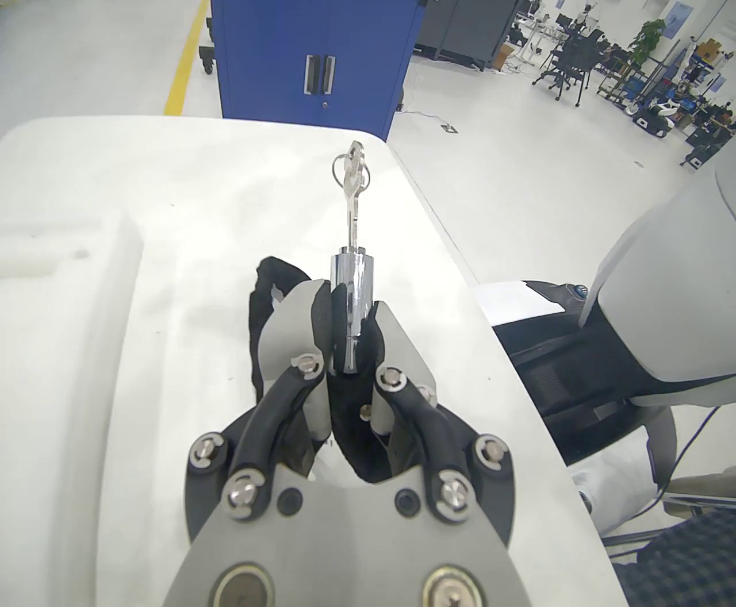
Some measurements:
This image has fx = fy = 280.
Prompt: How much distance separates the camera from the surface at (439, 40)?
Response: 334.9 cm

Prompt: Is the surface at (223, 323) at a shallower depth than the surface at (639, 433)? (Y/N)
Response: Y

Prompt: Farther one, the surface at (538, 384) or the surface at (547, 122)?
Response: The surface at (547, 122)

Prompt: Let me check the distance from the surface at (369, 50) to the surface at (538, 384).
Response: 109.5 cm

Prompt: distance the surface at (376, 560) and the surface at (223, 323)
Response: 24.0 cm

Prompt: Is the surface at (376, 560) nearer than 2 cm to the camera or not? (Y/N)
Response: N

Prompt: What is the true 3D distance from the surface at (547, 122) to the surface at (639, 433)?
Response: 388.3 cm

